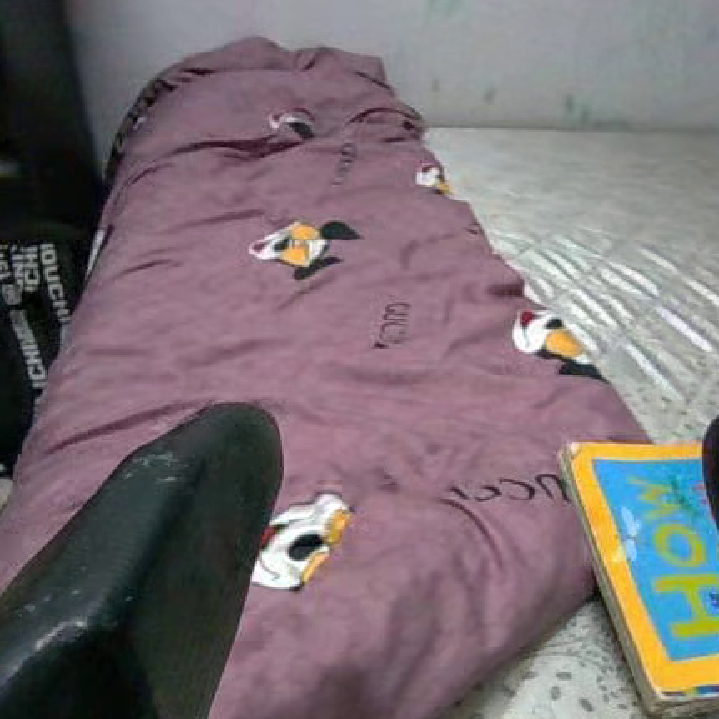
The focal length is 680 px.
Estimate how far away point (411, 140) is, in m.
1.18
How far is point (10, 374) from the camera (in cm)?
101.8
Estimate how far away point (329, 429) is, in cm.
48.9
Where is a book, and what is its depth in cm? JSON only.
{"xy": [699, 658], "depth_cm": 35.2}
